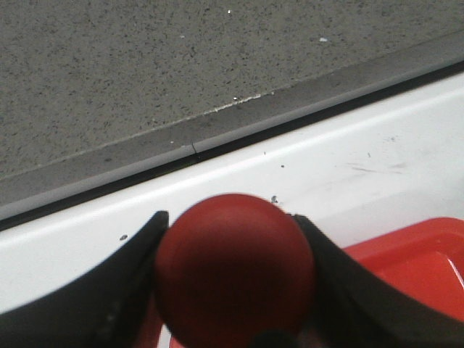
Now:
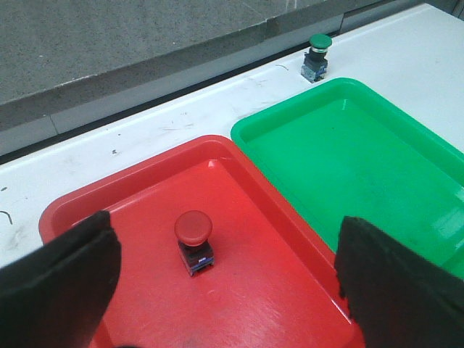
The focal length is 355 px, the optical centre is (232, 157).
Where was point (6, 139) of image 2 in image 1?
[128, 167]
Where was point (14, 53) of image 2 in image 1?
[143, 24]
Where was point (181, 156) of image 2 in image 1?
[395, 256]
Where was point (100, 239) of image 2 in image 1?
on the gripper
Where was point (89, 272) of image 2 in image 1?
on the gripper
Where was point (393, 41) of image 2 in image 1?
out of view
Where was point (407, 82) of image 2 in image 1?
out of view
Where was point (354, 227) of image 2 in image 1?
on the gripper
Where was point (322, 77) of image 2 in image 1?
out of view
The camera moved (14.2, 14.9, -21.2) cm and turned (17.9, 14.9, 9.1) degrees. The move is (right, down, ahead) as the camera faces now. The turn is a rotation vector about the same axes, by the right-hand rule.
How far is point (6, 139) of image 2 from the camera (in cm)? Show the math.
In image 1: (128, 167)
Lens distortion: small
Without the rotation = (128, 167) rotated by (-17.9, -14.9, -9.1) degrees = (17, 321)
Parallax in y = 321 - 139 = 182 px
Pixels from centre = 321 - 157 = 164 px
Depth = (focal length * move down - pixels from centre * move ahead) / parallax = (355 * 14.9 - 164 * (-21.2)) / 182 = (5289.5 - (-3476.8)) / 182 = 8766.3 / 182 = 48.2 cm
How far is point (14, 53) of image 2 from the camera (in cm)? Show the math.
In image 1: (143, 24)
Lens distortion: small
Without the rotation = (143, 24) rotated by (-17.9, -14.9, -9.1) degrees = (32, 157)
Parallax in y = 157 - 53 = 104 px
Pixels from centre = 157 - 157 = 0 px
Depth = (focal length * move down - pixels from centre * move ahead) / parallax = (355 * 14.9 - 0 * (-21.2)) / 104 = (5289.5 - 0) / 104 = 5289.5 / 104 = 50.9 cm
